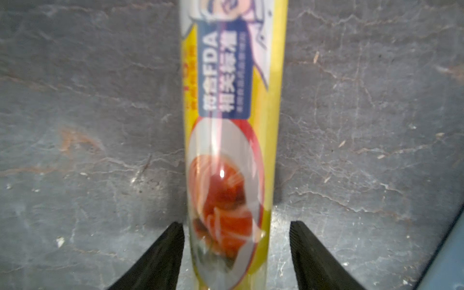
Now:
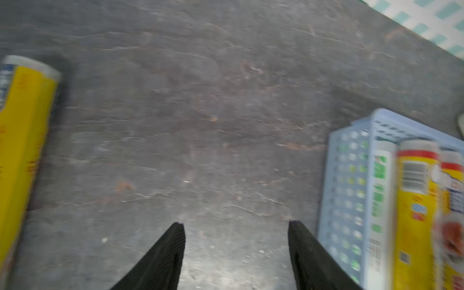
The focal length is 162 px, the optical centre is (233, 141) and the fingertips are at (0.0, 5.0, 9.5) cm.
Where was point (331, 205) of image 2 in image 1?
out of view
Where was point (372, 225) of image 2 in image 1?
out of view
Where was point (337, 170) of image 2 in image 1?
out of view
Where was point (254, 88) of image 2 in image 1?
out of view
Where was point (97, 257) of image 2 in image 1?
[52, 269]
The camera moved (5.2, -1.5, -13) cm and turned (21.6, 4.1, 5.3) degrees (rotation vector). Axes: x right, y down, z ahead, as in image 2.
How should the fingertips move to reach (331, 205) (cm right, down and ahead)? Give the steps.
In image 1: out of view, so can't triangulate
Estimated depth ≈ 23.1 cm
Right of the camera ≈ 14.0 cm
Down from the camera ≈ 8.6 cm
From the fingertips = (right, down, depth) - fingertips = (14.0, 8.6, 23.1) - (0.0, 5.0, 9.5) = (14.0, 3.6, 13.6) cm
Would the fingertips close on that exact spot? no
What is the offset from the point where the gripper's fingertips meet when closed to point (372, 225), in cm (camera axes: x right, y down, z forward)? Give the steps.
In image 1: out of view, so can't triangulate
Estimated depth ≈ 22.7 cm
Right of the camera ≈ 19.5 cm
Down from the camera ≈ 11.1 cm
From the fingertips = (right, down, depth) - fingertips = (19.5, 11.1, 22.7) - (0.0, 5.0, 9.5) = (19.5, 6.1, 13.2) cm
Would the fingertips close on that exact spot? no
